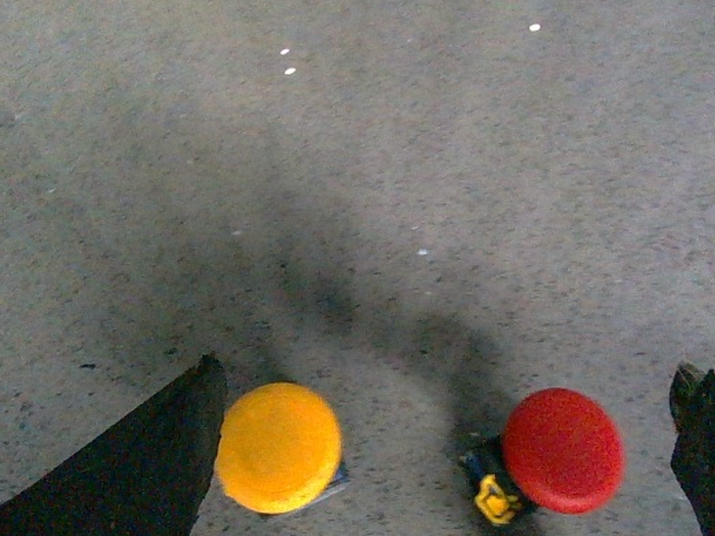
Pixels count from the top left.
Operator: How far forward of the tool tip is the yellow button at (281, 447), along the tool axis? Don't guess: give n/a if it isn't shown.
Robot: approximately 3 centimeters
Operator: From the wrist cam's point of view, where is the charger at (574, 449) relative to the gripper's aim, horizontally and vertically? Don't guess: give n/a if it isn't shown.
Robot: n/a
